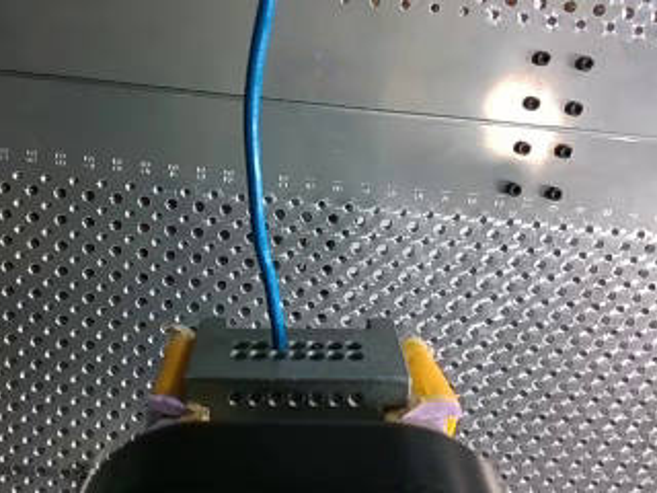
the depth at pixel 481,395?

about 51.0 centimeters

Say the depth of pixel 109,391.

about 48.7 centimeters

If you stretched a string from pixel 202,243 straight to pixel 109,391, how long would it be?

about 14.8 centimeters

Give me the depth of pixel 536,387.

about 51.2 centimeters

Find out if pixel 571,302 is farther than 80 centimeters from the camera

no

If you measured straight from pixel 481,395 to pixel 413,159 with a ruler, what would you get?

about 20.4 centimeters

